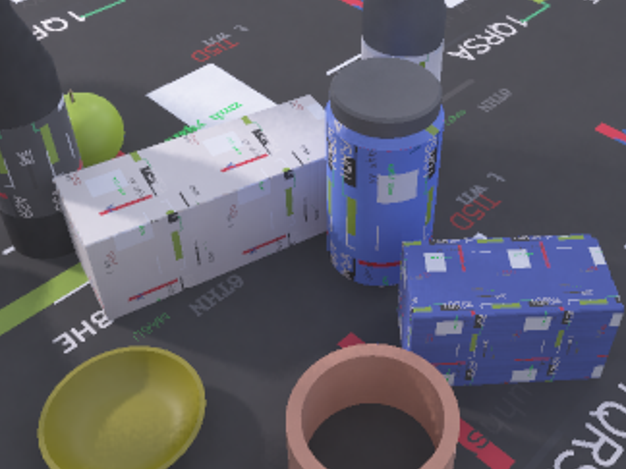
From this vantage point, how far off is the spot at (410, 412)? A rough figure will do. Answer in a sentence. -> It's 0.48 m away.
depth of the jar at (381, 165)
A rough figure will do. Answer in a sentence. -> It's 0.47 m away.
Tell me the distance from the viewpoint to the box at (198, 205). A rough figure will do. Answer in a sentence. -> I'd estimate 0.51 m.
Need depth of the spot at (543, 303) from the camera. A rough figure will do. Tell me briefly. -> Roughly 0.45 m.
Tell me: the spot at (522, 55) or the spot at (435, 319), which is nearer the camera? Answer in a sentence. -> I'd say the spot at (435, 319).
